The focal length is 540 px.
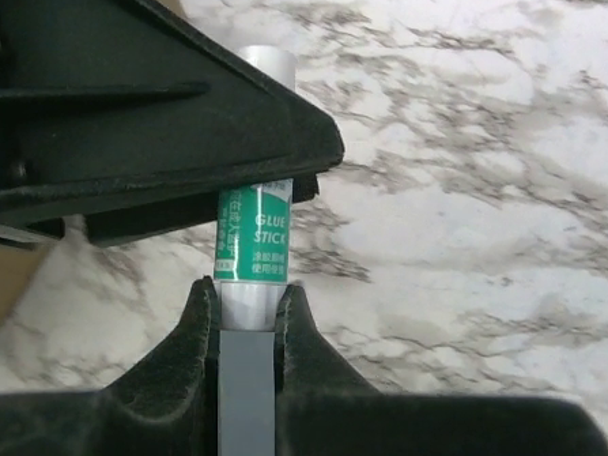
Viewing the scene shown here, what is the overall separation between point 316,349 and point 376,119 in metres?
0.42

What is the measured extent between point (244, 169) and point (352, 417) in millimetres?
98

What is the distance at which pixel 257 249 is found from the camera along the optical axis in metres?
0.13

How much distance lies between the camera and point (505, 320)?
1.324 feet

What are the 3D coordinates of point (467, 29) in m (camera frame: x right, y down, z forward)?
(0.157, -0.192, 0.520)

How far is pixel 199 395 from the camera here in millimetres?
78

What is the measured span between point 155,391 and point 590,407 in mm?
377

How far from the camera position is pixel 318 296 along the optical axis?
44.1cm

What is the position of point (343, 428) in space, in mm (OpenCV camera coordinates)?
(2, 12, 33)

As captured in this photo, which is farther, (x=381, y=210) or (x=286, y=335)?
(x=381, y=210)

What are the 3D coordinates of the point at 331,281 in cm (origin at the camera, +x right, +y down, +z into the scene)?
(2.2, 4.4, 44.4)

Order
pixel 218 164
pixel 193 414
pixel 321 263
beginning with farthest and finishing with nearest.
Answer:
pixel 321 263 > pixel 218 164 > pixel 193 414

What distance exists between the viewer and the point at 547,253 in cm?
41.7

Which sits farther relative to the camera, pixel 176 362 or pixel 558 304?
pixel 558 304

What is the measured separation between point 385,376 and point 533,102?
27.0 centimetres

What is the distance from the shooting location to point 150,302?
472mm

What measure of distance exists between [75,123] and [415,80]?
0.43 m

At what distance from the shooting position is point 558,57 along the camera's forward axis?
48.6 cm

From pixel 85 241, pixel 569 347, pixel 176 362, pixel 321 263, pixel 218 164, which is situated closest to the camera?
pixel 176 362

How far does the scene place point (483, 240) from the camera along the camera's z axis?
432 millimetres

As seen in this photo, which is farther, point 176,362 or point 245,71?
point 245,71

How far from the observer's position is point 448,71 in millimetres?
505

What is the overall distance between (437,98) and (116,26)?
0.41m
